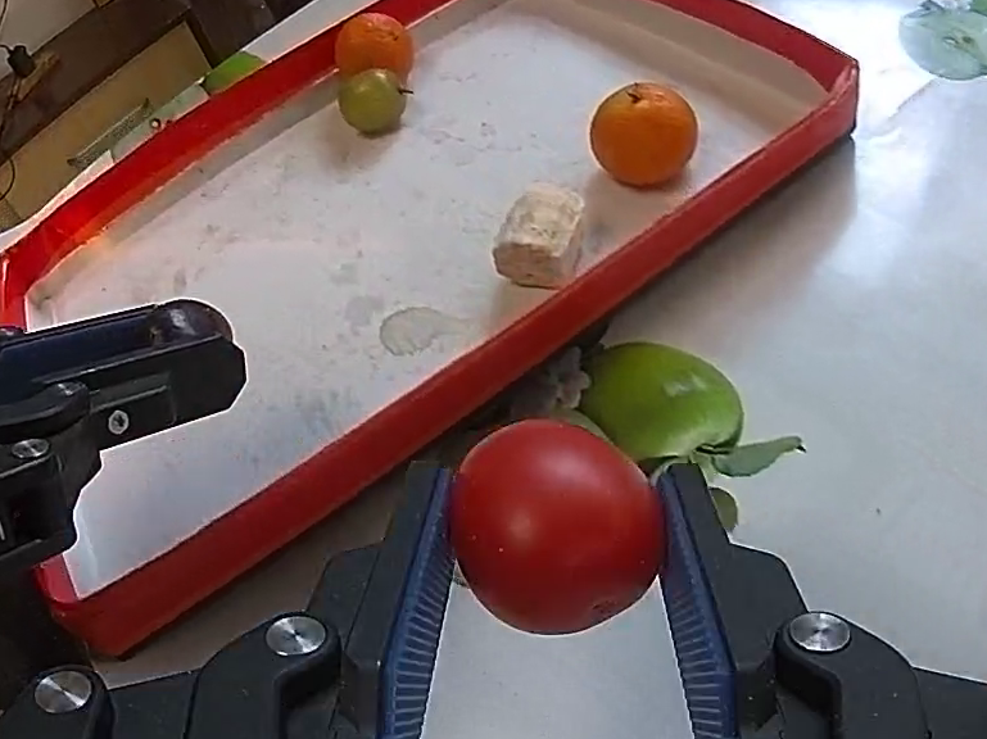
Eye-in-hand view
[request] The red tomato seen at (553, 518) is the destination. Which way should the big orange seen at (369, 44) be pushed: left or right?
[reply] right
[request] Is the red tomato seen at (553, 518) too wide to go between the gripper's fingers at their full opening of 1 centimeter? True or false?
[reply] true
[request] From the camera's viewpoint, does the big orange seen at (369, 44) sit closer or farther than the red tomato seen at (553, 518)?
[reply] farther
